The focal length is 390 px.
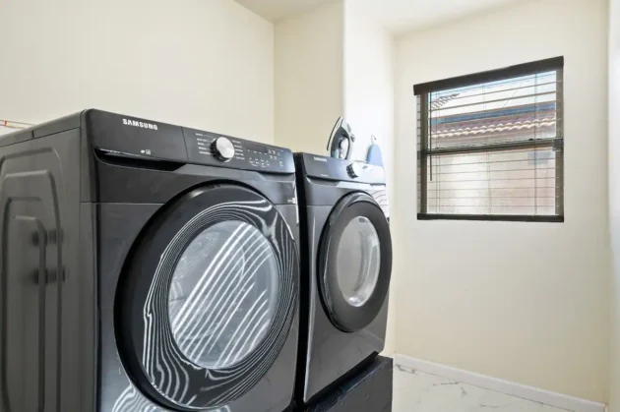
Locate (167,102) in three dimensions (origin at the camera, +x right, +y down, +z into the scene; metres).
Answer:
(-0.73, -0.53, 1.98)

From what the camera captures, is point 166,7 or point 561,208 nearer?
point 166,7

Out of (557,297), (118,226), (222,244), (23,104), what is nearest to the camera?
(118,226)

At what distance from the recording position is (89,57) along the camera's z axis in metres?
1.67

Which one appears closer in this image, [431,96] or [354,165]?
[354,165]

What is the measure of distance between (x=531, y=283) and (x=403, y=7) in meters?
1.94

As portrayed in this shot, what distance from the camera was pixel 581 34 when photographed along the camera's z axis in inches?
89.7

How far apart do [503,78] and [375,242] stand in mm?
1644

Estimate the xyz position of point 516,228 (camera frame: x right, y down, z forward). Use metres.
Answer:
(1.32, 0.15, 2.49)

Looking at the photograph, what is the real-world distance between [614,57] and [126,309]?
2.16 m

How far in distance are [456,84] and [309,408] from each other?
7.62 feet

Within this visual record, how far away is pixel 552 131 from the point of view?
242cm

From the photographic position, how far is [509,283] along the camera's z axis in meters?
2.51

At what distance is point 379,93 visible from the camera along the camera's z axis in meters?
2.73

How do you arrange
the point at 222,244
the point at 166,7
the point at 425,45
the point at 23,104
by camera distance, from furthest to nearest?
the point at 425,45, the point at 166,7, the point at 23,104, the point at 222,244

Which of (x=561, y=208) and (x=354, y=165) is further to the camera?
(x=561, y=208)

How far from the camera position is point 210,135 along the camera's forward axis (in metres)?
0.94

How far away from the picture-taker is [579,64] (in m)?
2.29

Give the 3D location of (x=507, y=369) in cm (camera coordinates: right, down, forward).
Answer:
(128, 106, 252)

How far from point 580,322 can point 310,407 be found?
6.27ft

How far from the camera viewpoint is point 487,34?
8.43 ft

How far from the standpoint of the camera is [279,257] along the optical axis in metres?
1.10

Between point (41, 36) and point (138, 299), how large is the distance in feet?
4.38
